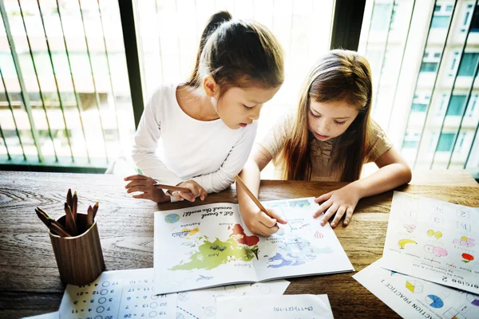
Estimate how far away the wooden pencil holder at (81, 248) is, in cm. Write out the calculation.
Edge pixels: (77, 213), (94, 280)
Physical span ≈ 13.8 cm
Span in the image = √((94 - 77)² + (280 - 213)²) = 69 px
Focal length ≈ 310 px
Distance = focal length × physical span / span in the image = 310 × 13.8 / 69 = 62.0 cm
